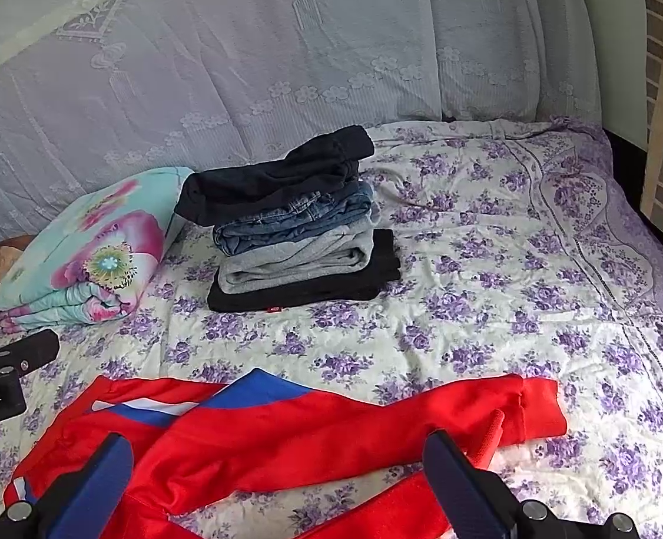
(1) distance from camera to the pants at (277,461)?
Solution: 294 mm from the camera.
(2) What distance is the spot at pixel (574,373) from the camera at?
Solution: 362 mm.
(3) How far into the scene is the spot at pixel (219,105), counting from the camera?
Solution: It's 742 mm away.
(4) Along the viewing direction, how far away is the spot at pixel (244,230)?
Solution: 508 mm, roughly.
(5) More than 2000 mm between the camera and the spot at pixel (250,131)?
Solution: No
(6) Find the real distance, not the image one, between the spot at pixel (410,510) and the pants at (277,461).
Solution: Straight line: 132 mm.
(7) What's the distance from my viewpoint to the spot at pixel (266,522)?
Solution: About 268 mm from the camera.
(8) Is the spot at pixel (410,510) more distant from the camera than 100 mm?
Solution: Yes
